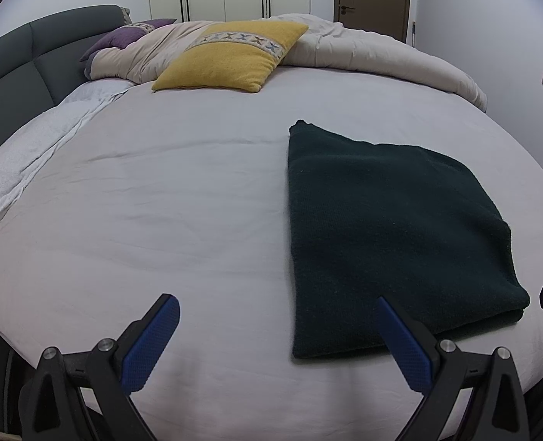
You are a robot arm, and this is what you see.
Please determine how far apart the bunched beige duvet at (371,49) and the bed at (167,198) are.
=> About 82.3 cm.
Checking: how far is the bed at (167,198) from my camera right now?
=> About 26.0 cm.
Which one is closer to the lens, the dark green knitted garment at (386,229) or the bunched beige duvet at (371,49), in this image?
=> The dark green knitted garment.
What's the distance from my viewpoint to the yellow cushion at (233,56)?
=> About 53.2 cm.
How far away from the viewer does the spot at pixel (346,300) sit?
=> About 15.1 cm.
